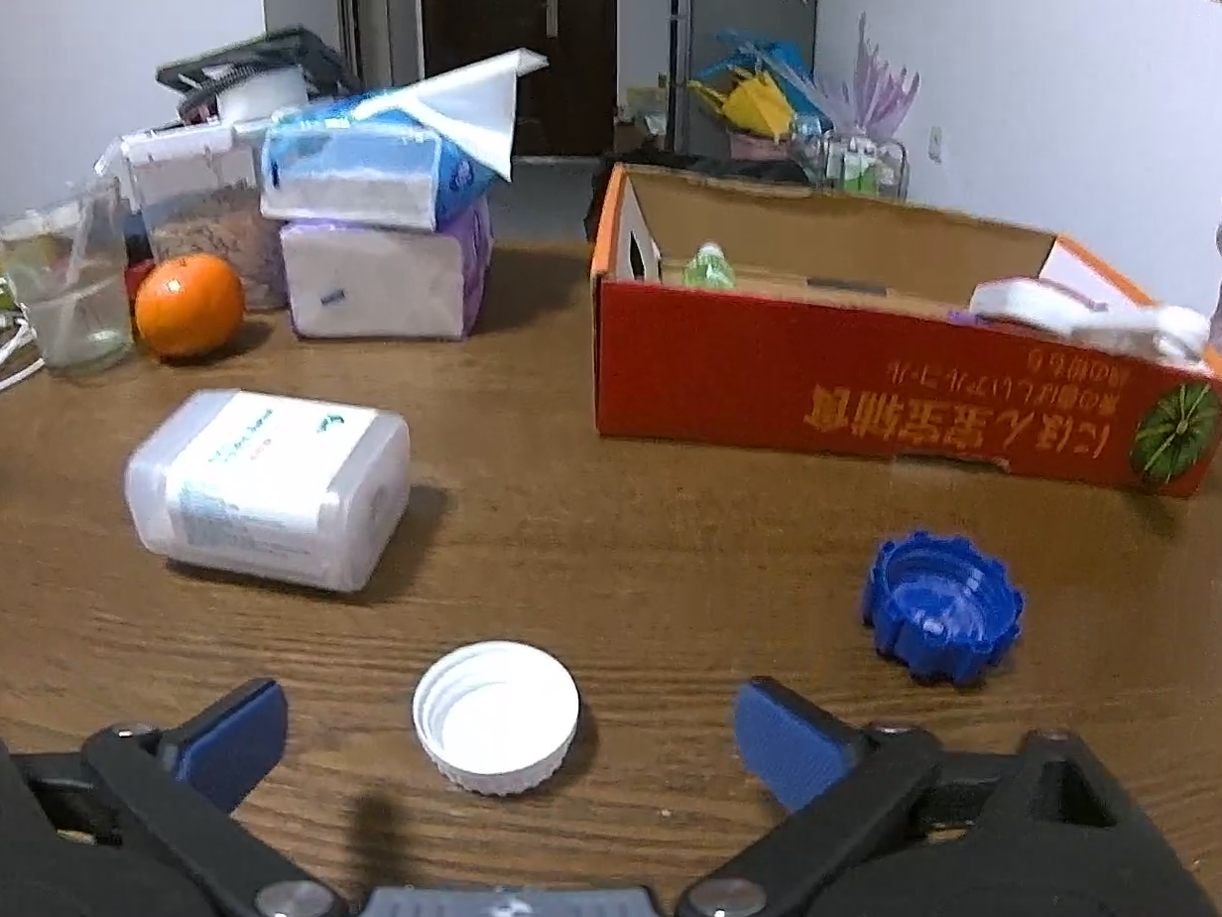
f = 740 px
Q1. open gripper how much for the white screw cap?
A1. 0.042 metres

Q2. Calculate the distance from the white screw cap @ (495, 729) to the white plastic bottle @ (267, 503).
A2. Straight line: 0.098 metres.

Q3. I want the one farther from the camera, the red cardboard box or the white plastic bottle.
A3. The red cardboard box is further.

